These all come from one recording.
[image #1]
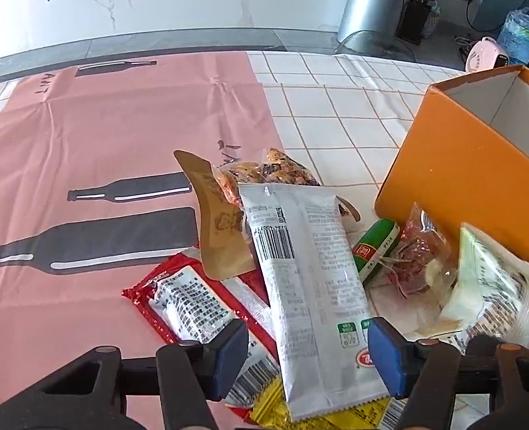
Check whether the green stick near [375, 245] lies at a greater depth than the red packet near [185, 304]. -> yes
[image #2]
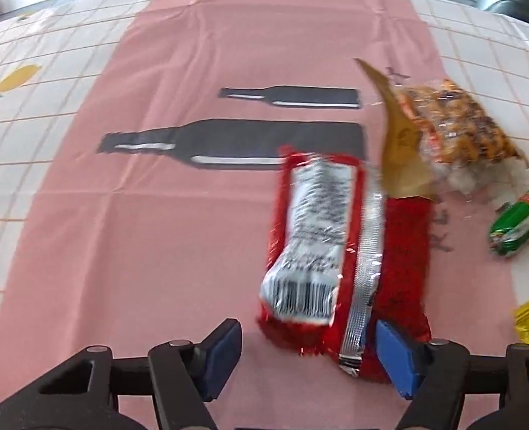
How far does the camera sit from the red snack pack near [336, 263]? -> The depth is 14.6 centimetres.
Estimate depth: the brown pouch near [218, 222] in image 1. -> Maybe 21.1 centimetres.
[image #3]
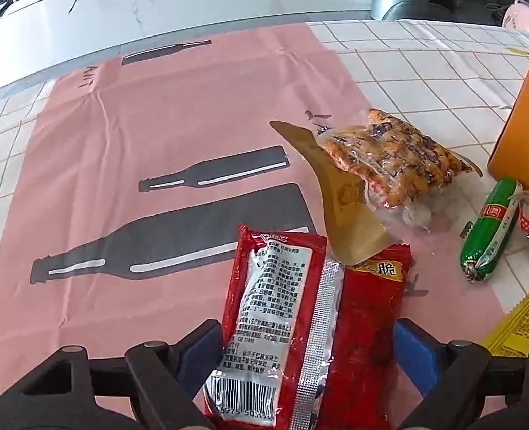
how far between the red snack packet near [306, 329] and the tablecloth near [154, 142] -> That's roughly 18.5 centimetres.
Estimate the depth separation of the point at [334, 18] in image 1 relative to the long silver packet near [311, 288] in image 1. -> Roughly 137.7 centimetres farther from the camera.
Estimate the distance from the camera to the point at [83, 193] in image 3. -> 23.7 centimetres, roughly.
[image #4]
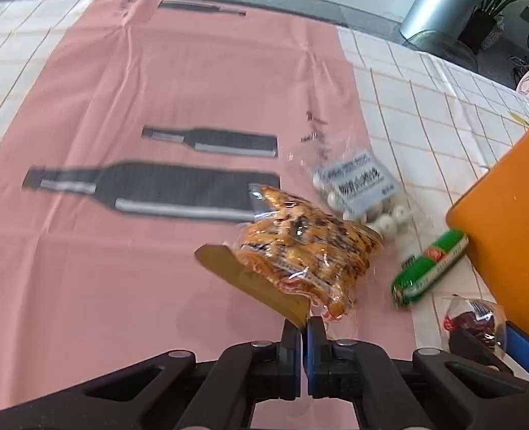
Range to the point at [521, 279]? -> Depth: 21.9 centimetres.
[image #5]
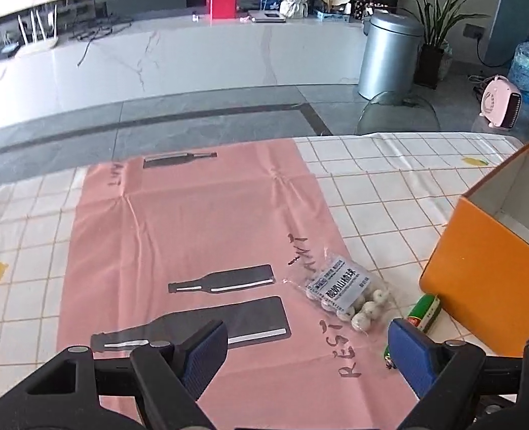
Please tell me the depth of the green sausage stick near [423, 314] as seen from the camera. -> Somewhere near 29.2 centimetres.
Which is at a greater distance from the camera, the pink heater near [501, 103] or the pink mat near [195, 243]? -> The more distant is the pink heater.
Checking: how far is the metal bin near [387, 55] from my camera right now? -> The depth is 147.9 centimetres.
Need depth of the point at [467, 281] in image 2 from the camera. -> Roughly 17.5 centimetres.
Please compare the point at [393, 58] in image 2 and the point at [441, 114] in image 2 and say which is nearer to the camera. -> Going with the point at [441, 114] in image 2.
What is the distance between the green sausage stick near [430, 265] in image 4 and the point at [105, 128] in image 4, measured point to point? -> Looks like 24.0 centimetres.
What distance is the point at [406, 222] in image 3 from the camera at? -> Estimated at 20.1 centimetres.
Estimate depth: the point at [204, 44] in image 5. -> Its depth is about 148.2 centimetres.
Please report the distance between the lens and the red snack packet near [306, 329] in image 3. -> Depth: 14.4 centimetres.
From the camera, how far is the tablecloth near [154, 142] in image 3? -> It's about 26.6 centimetres away.
